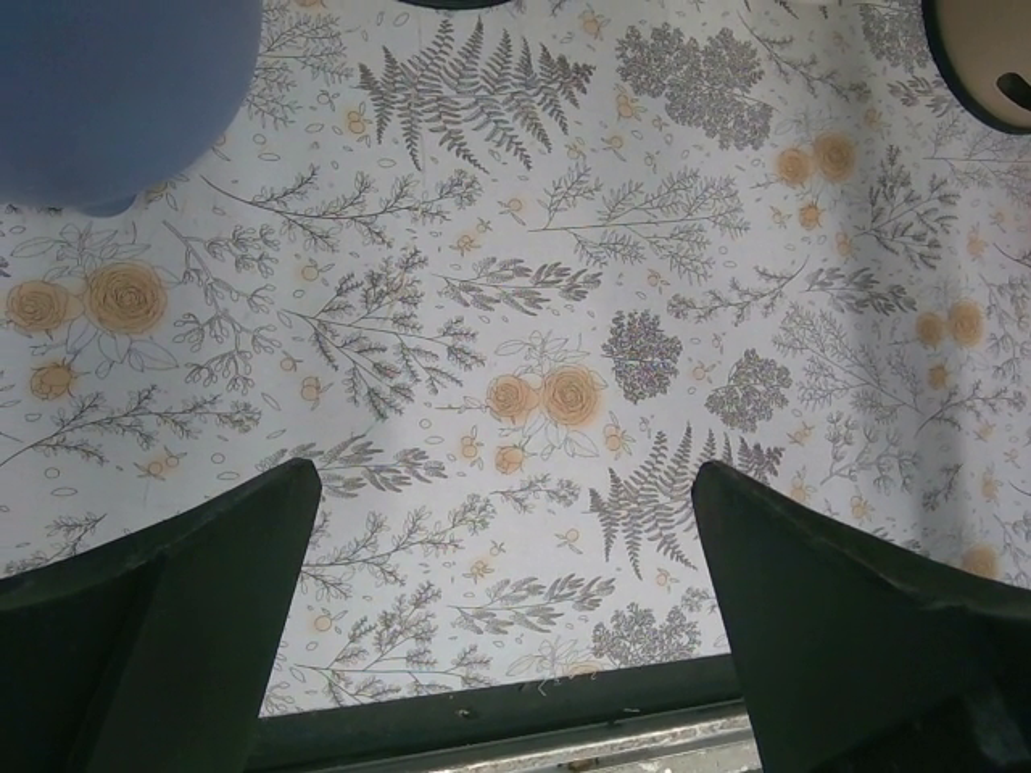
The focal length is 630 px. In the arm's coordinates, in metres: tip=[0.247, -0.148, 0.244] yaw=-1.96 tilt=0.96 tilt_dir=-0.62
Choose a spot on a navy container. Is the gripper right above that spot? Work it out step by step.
Navy container: at (120, 89)
Going straight down, the gripper lands at: (386, 444)
Error right in the image ≈ -0.111 m
Error up in the image ≈ 0.131 m
Image right, in the arm's axes = (cos(yaw), sin(yaw)) = (cos(-1.96), sin(-1.96)) = (-0.379, -0.925)
Image up, in the arm's axes = (-sin(yaw), cos(yaw)) = (0.925, -0.379)
Move = error right × image right + error up × image up = -0.111 × (-0.379, -0.925) + 0.131 × (0.925, -0.379) = (0.163, 0.053) m
Goal = tip + move = (0.247, -0.148) + (0.163, 0.053) = (0.410, -0.095) m
Distance to move = √(0.163² + 0.053²) = 0.171 m
Lined up (within 0.02 m)? 0.171 ≥ 0.02, so no
